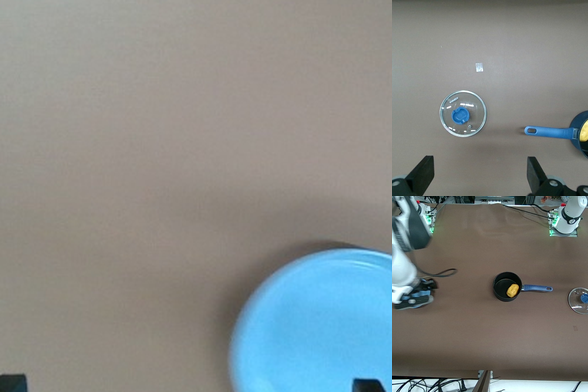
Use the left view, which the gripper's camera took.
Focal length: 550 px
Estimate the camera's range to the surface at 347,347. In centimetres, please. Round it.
Approximately 50 cm
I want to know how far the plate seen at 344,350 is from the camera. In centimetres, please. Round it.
Approximately 50 cm
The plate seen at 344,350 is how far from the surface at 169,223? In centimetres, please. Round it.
Approximately 20 cm
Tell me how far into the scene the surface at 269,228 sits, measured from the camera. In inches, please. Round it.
Approximately 19 in
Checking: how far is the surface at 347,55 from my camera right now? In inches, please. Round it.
Approximately 18 in
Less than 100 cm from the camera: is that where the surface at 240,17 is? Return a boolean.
True
